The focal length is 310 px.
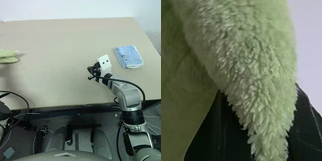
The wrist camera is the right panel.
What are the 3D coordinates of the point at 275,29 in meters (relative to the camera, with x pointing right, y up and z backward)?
(0.008, 0.012, -0.071)

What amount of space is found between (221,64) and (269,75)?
11mm

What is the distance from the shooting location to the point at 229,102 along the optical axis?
0.07 metres

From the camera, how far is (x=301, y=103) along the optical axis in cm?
7.0

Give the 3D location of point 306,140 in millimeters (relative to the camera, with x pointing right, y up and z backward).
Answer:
(14, -12, -66)

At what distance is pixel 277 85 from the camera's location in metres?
0.07

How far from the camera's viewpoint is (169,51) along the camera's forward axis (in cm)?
9.3

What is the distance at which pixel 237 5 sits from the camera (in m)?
0.07

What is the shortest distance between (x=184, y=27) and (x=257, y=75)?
0.02 m

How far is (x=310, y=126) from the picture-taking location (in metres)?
0.07

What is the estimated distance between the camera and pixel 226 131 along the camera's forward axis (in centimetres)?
6.5

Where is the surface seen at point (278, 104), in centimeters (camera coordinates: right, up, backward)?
(0.8, -0.5, -6.7)

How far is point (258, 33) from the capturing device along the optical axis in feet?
0.23

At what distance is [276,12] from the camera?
73 millimetres
